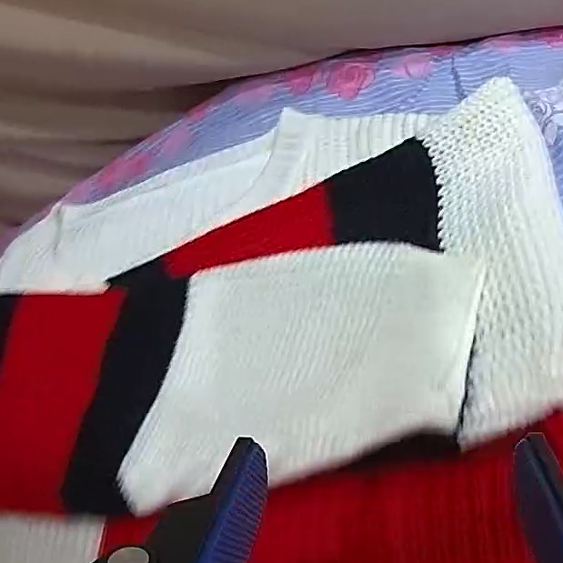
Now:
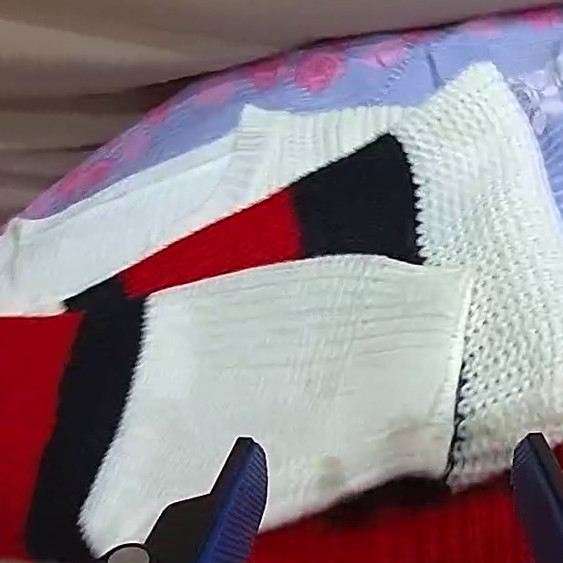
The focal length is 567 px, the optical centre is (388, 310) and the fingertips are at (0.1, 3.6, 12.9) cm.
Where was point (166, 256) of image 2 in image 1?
[206, 242]
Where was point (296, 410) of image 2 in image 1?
[318, 380]
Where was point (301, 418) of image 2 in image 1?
[322, 386]
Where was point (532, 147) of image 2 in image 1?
[543, 155]
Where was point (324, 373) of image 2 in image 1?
[345, 346]
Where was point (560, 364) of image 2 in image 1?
[559, 341]
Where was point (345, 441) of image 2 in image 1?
[362, 404]
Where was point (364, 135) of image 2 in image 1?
[392, 138]
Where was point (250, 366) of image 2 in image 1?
[279, 340]
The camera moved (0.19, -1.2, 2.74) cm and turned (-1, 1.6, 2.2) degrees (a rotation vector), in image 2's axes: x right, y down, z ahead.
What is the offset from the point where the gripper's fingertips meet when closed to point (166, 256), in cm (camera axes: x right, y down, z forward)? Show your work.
Match in image 1: (206, 242)
Lens distortion: too large to triangulate
Depth ≈ 26.8 cm
Right of the camera ≈ -11.1 cm
Down from the camera ≈ -2.7 cm
From the fingertips = (right, down, depth) - fingertips = (-11.1, -2.7, 26.8) - (0.1, 3.6, 12.9) = (-11.2, -6.3, 13.9) cm
Between the fingers? no
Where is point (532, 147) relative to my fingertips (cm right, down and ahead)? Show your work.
Match in image 1: (543, 155)
Lens distortion: too large to triangulate
Depth ≈ 23.1 cm
Right of the camera ≈ 6.2 cm
Down from the camera ≈ -7.0 cm
From the fingertips = (right, down, depth) - fingertips = (6.2, -7.0, 23.1) - (0.1, 3.6, 12.9) = (6.1, -10.6, 10.2) cm
Between the fingers? no
